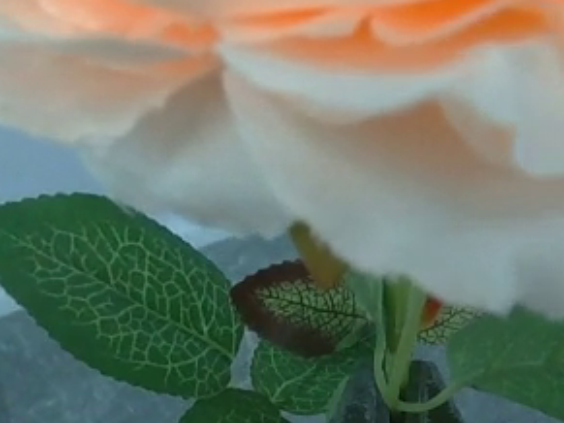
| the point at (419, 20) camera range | 2.7 in |
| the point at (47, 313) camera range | 5.1 in |
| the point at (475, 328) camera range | 4.5 in |
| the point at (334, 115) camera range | 2.8 in |
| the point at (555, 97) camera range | 2.6 in |
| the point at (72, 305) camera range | 5.2 in |
